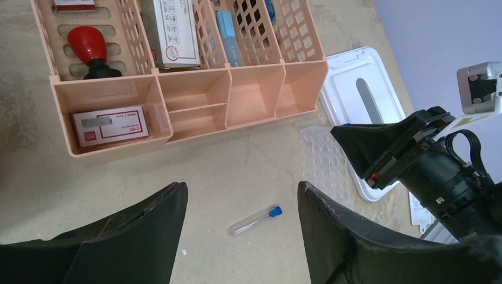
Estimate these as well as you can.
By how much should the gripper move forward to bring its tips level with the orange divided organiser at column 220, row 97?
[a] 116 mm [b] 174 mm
b
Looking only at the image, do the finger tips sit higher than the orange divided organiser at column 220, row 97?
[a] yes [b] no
b
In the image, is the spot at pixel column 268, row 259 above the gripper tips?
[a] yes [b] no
b
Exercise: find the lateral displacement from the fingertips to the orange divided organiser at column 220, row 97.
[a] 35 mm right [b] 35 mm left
b
